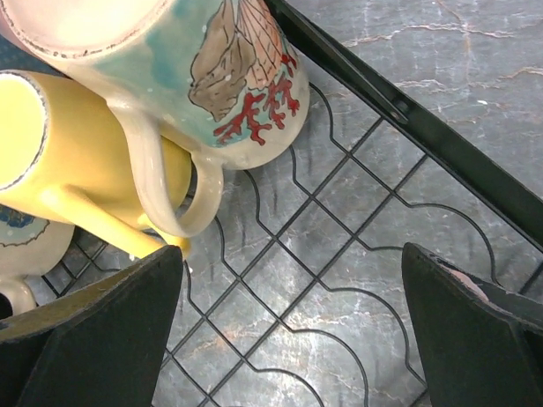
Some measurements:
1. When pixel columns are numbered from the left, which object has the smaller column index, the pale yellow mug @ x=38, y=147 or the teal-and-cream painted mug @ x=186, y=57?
the pale yellow mug
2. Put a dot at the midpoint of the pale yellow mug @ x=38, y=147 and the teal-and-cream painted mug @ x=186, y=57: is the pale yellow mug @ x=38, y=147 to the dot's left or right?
left
